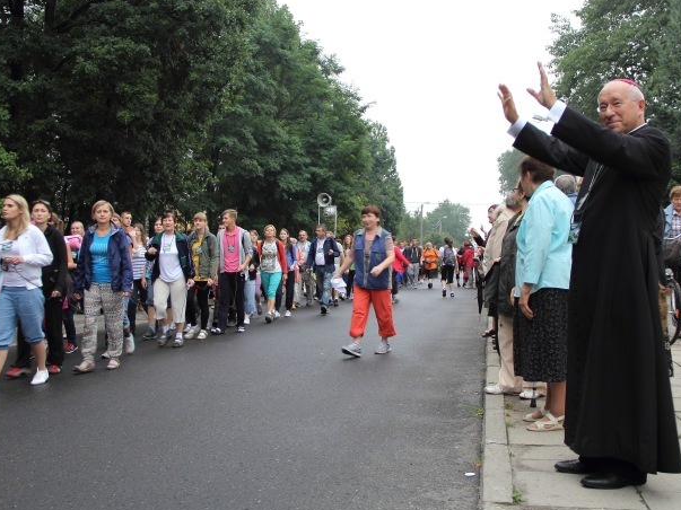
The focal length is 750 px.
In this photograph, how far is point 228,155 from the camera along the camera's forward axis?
35.5m

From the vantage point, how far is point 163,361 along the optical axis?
938cm

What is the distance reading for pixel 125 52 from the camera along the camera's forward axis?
18273 millimetres

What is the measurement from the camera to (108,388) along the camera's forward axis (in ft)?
24.7

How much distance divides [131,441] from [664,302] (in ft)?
15.3

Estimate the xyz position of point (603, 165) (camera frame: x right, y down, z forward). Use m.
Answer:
(1.37, -0.47, 3.90)

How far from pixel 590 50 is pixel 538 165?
32.0 meters

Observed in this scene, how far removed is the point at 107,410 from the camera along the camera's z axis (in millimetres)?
6518

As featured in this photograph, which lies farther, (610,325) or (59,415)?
(59,415)

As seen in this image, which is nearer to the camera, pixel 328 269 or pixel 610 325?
pixel 610 325

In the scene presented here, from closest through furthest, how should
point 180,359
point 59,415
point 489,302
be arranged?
point 59,415 → point 489,302 → point 180,359

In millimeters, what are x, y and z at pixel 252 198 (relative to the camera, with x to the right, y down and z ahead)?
(-4560, -2951, 38607)

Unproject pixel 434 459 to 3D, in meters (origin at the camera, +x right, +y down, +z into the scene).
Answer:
(0.62, 1.36, 4.97)

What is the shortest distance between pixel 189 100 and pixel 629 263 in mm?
18223

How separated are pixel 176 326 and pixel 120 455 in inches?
228

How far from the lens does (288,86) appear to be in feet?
140

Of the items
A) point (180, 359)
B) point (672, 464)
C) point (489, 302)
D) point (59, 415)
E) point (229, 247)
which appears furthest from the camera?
point (229, 247)

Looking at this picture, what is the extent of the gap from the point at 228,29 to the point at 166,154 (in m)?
3.99

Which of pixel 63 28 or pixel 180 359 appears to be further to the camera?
pixel 63 28

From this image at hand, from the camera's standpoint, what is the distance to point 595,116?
3486 centimetres

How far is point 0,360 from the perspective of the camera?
741 cm

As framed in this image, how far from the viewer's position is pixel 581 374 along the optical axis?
13.6ft

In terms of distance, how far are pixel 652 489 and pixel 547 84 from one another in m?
2.23
